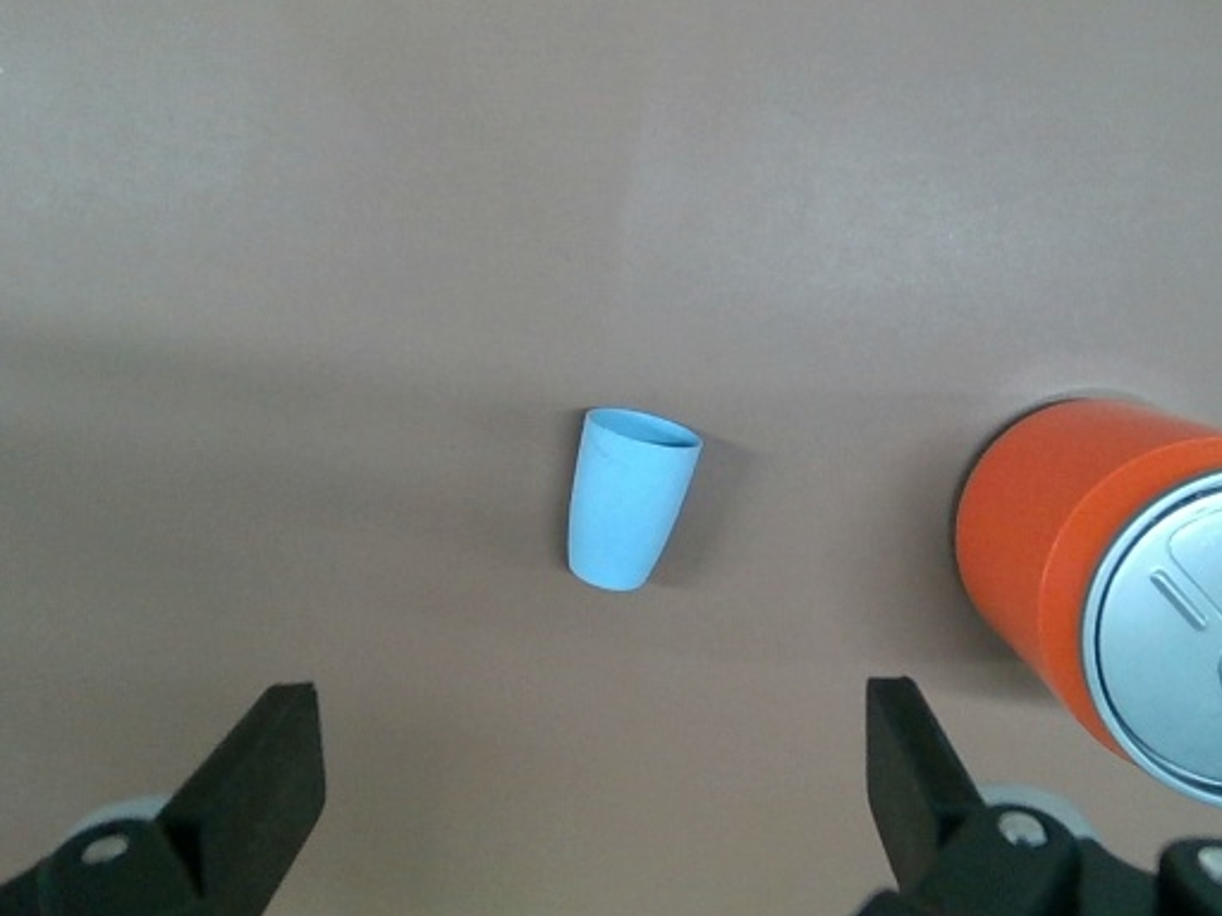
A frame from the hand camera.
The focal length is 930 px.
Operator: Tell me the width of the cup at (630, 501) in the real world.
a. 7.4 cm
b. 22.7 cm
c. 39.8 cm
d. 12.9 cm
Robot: a.
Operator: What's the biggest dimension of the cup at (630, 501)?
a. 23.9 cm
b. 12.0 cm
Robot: b.
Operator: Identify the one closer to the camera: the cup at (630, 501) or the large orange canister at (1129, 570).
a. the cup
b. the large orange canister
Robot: b.
